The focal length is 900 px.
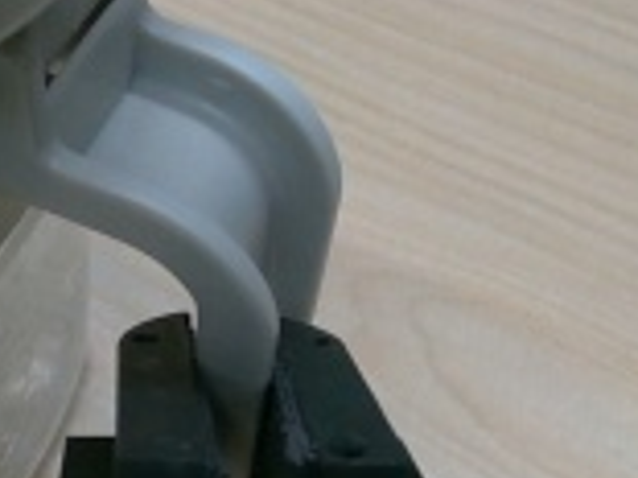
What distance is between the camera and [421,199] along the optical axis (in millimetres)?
210

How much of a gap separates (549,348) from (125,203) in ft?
0.440

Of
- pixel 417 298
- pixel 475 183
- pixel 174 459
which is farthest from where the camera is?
pixel 475 183

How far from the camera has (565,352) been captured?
19.2 centimetres

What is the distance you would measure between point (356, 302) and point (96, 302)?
0.053 meters

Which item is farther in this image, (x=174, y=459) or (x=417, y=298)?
(x=417, y=298)

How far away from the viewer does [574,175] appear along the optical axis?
0.738 ft

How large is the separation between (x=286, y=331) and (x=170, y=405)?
25mm

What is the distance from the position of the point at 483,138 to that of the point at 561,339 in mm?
57

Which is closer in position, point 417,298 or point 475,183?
point 417,298

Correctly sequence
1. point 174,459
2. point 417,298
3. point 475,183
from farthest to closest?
point 475,183
point 417,298
point 174,459

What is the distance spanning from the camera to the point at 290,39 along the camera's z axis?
23.6cm

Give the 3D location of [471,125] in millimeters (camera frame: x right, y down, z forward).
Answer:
(35, -26, 229)

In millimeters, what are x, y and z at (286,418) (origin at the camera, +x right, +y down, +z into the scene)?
(-3, 17, 84)

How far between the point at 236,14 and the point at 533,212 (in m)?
0.089

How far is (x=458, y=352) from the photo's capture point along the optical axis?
0.186m

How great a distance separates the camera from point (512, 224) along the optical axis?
0.692 ft

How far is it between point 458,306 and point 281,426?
112mm

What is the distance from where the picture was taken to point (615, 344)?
0.196 meters

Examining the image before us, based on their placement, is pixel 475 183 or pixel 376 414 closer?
pixel 376 414

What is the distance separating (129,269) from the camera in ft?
0.591

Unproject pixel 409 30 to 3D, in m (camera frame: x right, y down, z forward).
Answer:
(0.022, -0.053, 0.247)

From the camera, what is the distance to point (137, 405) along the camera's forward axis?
0.083m
